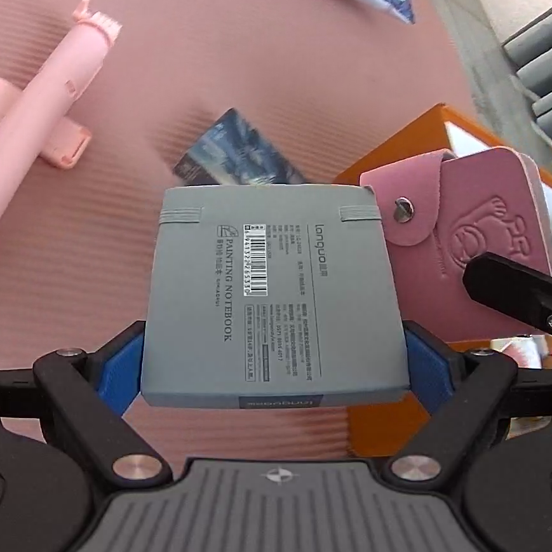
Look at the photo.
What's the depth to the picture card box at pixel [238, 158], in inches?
11.8 in
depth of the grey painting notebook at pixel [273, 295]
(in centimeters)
14.0 cm
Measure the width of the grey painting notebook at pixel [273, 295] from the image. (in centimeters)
7.5 cm
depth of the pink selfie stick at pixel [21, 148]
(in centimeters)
21.0 cm
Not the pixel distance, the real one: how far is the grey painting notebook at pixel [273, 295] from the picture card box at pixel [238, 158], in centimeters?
17.3 cm
